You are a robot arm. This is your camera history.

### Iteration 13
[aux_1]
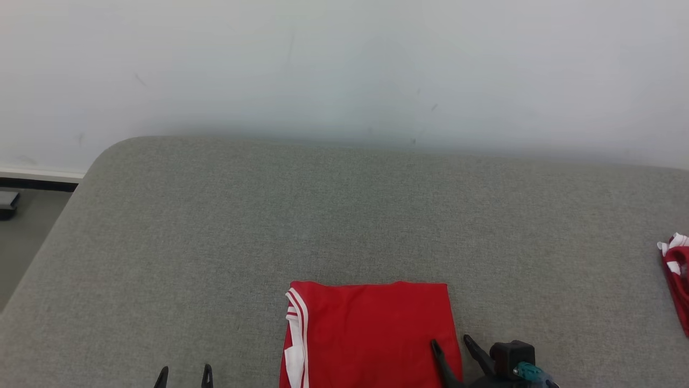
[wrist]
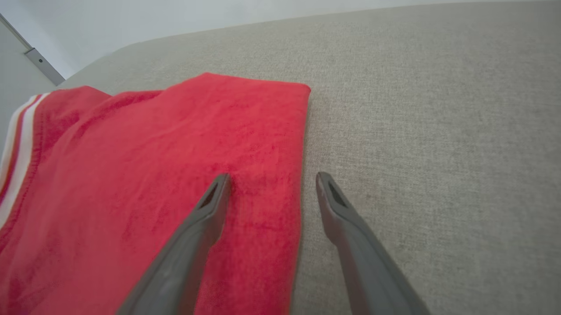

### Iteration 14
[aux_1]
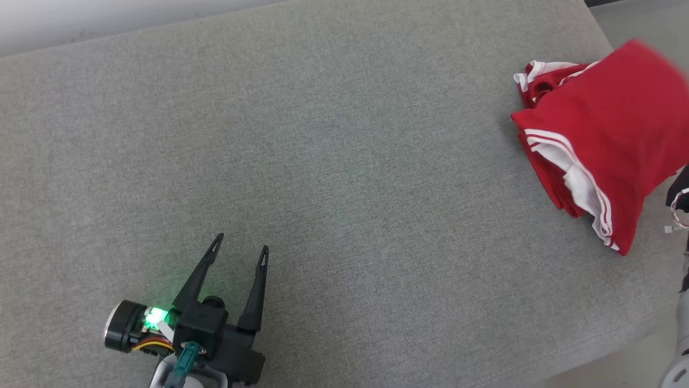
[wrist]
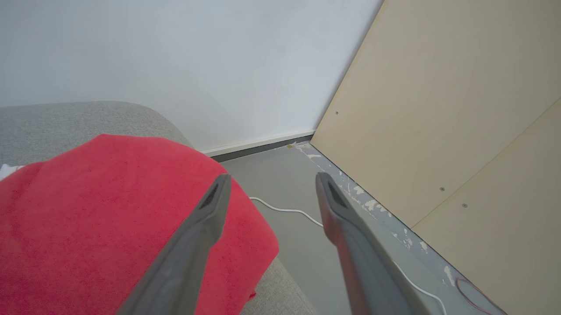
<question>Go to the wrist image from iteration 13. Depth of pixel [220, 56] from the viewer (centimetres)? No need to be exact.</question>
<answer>26</answer>
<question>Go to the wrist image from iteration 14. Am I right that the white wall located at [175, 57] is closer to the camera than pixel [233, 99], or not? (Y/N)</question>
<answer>Y</answer>
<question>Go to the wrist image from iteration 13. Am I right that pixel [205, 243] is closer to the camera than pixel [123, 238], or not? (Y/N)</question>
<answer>Y</answer>
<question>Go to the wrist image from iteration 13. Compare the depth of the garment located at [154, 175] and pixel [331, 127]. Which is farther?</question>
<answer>pixel [331, 127]</answer>
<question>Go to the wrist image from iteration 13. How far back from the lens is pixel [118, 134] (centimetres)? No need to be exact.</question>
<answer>14</answer>
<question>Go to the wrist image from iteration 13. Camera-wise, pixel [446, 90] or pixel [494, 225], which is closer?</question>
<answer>pixel [494, 225]</answer>
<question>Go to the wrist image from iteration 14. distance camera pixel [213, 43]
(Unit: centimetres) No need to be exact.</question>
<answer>50</answer>
